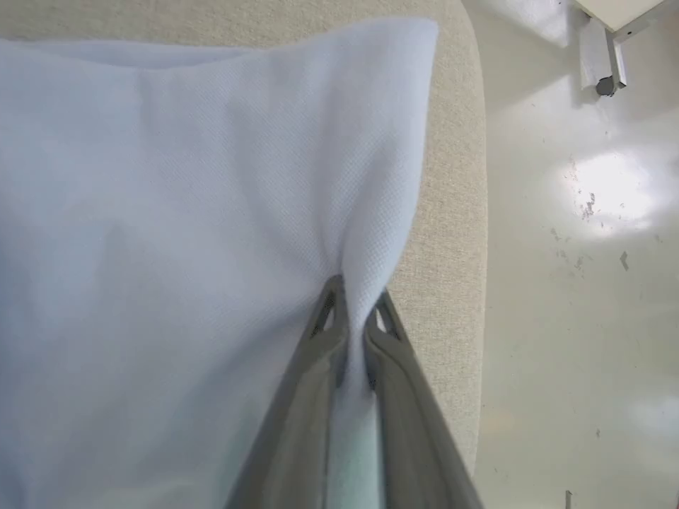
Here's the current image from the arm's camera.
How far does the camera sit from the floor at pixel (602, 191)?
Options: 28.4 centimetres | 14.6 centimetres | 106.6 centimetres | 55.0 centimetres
106.6 centimetres
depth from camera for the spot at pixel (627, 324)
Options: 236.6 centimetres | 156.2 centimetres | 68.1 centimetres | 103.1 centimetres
103.1 centimetres
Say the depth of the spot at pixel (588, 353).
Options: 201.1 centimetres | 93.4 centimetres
93.4 centimetres
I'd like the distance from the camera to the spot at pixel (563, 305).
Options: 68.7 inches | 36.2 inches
36.2 inches
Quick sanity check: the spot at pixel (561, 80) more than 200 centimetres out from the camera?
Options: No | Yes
No
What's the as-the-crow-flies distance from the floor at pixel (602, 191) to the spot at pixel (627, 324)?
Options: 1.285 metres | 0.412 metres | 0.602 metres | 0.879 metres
0.412 metres
